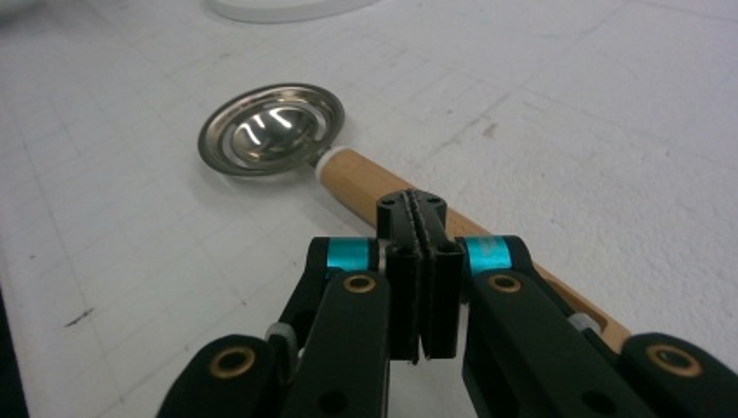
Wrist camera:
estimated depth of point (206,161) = 17.5 centimetres
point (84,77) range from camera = 28.2 centimetres
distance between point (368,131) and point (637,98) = 13.3 centimetres
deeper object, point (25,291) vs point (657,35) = point (657,35)
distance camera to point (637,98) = 18.3 centimetres
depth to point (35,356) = 13.9 centimetres
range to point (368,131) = 19.5 centimetres
